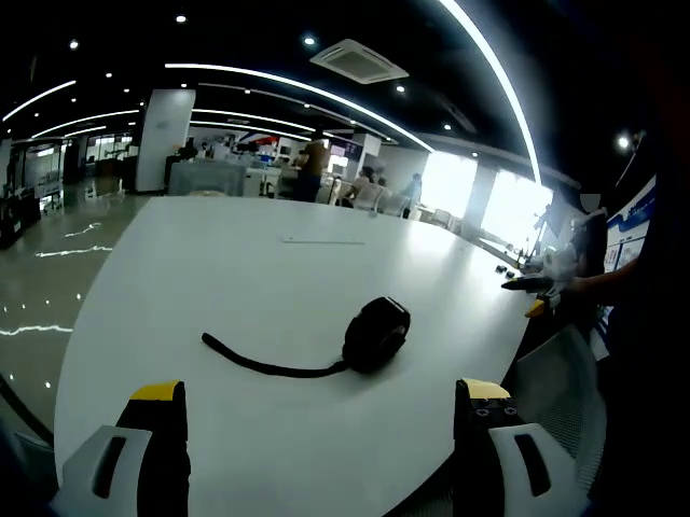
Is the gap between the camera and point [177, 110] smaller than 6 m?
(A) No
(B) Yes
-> (B)
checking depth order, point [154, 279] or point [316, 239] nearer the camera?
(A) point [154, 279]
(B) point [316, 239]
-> (A)
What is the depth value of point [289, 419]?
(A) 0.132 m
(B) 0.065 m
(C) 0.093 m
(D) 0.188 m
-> (D)
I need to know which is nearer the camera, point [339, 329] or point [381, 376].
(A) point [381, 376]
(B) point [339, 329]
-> (A)
